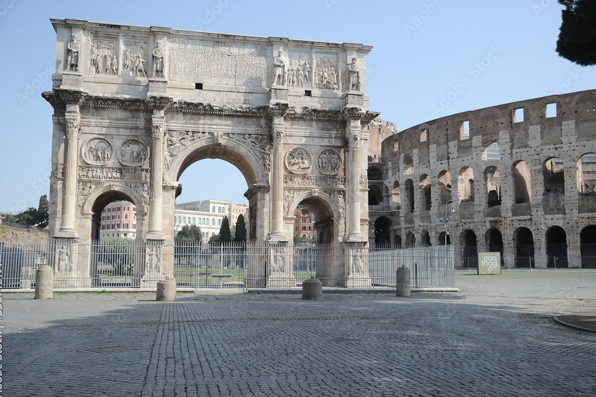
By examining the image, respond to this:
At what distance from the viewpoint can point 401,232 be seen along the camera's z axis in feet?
165

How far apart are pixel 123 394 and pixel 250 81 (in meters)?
18.6

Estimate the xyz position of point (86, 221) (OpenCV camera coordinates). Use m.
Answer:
(-8.12, 0.89, 21.07)

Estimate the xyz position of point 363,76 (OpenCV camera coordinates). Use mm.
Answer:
(2797, -5220, 23562)

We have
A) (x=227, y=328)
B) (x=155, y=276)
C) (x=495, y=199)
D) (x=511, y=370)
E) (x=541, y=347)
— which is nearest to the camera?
(x=511, y=370)

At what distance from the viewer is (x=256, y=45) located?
22954mm

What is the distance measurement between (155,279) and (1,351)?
1287cm

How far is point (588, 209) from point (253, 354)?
122 feet

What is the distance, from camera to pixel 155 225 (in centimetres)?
2082

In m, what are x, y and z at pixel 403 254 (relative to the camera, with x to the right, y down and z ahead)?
(4.35, 2.32, 22.72)

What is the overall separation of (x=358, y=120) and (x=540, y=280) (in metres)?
12.1

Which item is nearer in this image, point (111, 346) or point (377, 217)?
point (111, 346)

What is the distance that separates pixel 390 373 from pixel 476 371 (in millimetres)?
1051

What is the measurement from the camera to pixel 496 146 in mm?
58328

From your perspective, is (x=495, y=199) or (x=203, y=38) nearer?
(x=203, y=38)

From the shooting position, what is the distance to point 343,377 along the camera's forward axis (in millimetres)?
6148

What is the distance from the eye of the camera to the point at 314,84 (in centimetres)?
2334

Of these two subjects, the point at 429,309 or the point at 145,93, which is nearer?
the point at 429,309

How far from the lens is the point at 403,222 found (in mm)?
50250

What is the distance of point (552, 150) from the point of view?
39.6 meters

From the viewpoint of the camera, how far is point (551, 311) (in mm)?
13033

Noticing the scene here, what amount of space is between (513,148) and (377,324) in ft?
114

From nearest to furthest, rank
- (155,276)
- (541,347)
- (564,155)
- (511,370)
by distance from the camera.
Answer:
(511,370)
(541,347)
(155,276)
(564,155)
